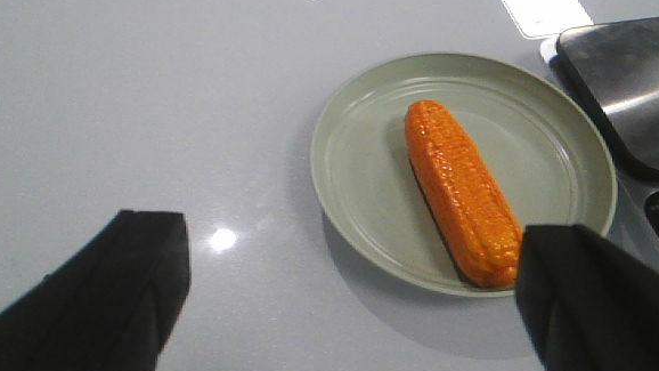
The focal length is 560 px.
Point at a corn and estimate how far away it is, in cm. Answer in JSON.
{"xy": [477, 222], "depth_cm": 32.1}
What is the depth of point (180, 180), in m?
0.38
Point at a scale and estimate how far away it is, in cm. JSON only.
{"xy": [644, 77], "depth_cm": 40.8}
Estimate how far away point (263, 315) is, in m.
0.32
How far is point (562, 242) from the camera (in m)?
0.10
